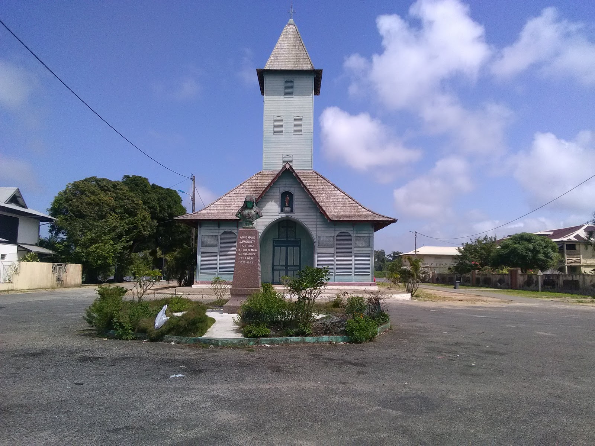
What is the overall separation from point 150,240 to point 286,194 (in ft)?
73.1

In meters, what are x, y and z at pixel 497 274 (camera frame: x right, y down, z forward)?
(19.87, 5.13, 43.38)

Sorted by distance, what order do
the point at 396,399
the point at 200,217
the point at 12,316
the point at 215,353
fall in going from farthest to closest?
1. the point at 200,217
2. the point at 12,316
3. the point at 215,353
4. the point at 396,399

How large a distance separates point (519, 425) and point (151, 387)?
4432mm

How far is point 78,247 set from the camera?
34.0 meters

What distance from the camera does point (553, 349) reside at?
9039 millimetres

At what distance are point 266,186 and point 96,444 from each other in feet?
73.1

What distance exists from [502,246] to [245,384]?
50129 millimetres

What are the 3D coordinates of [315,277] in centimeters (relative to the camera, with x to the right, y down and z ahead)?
(42, 125, 995)

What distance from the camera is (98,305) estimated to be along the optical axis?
985 centimetres

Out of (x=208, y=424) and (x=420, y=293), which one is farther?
(x=420, y=293)

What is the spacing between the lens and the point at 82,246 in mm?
34219

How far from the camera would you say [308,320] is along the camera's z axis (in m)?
9.89

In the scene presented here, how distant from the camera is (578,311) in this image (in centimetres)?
1873

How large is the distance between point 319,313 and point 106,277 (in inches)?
1403

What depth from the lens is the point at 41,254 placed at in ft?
121

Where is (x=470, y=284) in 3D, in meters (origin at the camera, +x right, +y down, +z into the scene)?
(19.64, 7.04, 49.53)

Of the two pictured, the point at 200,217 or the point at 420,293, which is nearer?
the point at 200,217

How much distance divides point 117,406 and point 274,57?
28626 millimetres

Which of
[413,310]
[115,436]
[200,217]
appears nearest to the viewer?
[115,436]

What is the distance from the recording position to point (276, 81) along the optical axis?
2967cm

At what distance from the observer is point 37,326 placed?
11.0 m
